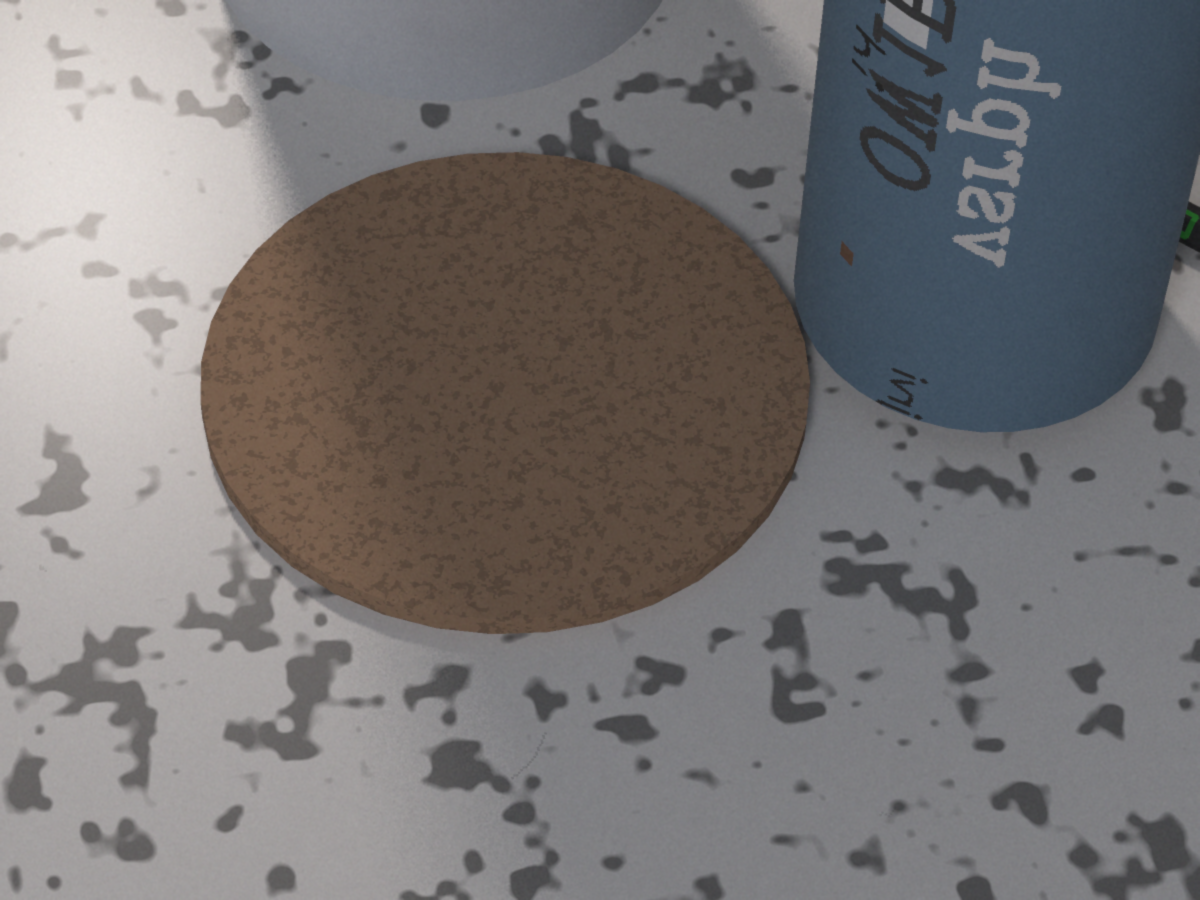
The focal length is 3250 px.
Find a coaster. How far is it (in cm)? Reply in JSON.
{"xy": [504, 392], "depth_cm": 53.3}
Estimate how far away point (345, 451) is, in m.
0.52
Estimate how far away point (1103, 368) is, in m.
0.52
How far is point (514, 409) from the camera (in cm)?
53.1
